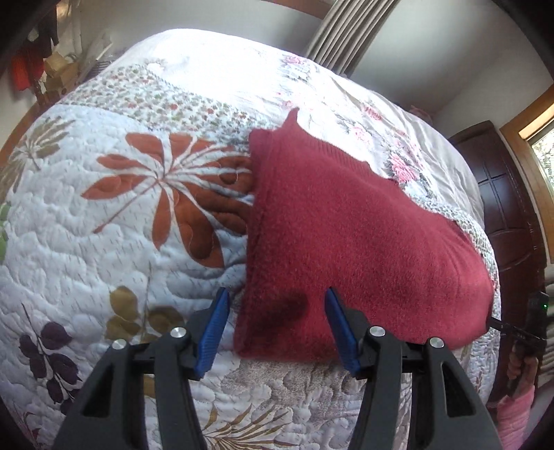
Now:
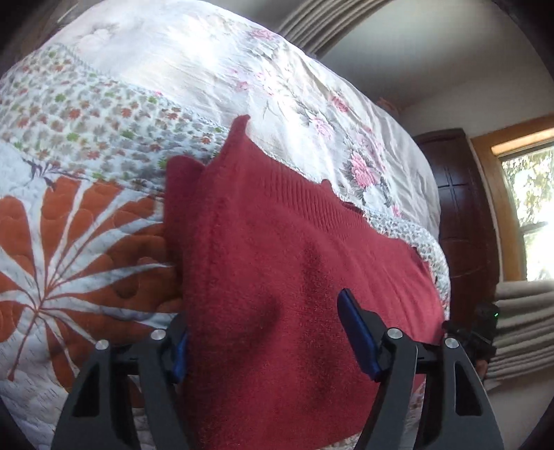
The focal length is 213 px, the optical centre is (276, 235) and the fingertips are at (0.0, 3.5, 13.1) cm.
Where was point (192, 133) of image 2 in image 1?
[259, 127]
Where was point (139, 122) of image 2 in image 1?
[220, 117]
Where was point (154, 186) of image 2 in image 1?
[240, 147]
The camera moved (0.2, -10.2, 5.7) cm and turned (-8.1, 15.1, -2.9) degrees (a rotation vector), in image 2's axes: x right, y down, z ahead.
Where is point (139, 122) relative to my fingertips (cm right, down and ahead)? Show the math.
Match in image 1: (220, 117)
Lens distortion: noticeable, but triangulation still works here
Corrected for the turn = (220, 117) rotated by (8.1, -15.1, 2.9) degrees = (152, 51)
Shift in y = 51 − 122 = -71 px
Pixels from centre = 51 − 235 = -184 px
Depth = (focal length × move down − pixels from centre × move ahead) ÷ shift = (213 × (-10.2) − (-184) × 5.7) ÷ (-71) = (-2172.6 − (-1048.8)) ÷ (-71) = -1123.8 ÷ (-71) = 15.8 cm
Right of the camera ≈ -13.8 cm
Down from the camera ≈ -11.4 cm
Offset = (right, down, depth) − fingertips = (-13.8, -11.4, 15.8) − (0.0, 3.5, 13.1) = (-13.8, -14.9, 2.7) cm
Between the fingers? no
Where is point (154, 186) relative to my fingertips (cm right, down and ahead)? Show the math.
Match in image 1: (240, 147)
Lens distortion: noticeable, but triangulation still works here
Corrected for the turn = (240, 147) rotated by (8.1, -15.1, 2.9) degrees = (179, 96)
Shift in y = 96 − 186 = -90 px
Pixels from centre = 96 − 235 = -139 px
Depth = (focal length × move down − pixels from centre × move ahead) ÷ shift = (213 × (-10.2) − (-139) × 5.7) ÷ (-90) = (-2172.6 − (-792.3)) ÷ (-90) = -1380.3 ÷ (-90) = 15.3 cm
Right of the camera ≈ -10.2 cm
Down from the camera ≈ -4.1 cm
Offset = (right, down, depth) − fingertips = (-10.2, -4.1, 15.3) − (0.0, 3.5, 13.1) = (-10.2, -7.6, 2.2) cm
Between the fingers? no
